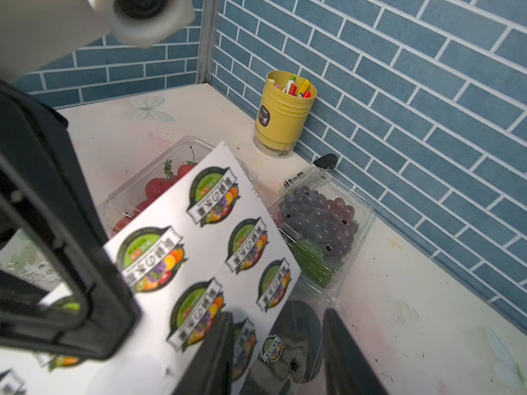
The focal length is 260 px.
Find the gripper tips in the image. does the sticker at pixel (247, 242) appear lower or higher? Higher.
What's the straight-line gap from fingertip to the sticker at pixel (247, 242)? ~2.8 cm.
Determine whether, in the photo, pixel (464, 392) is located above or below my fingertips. Below.
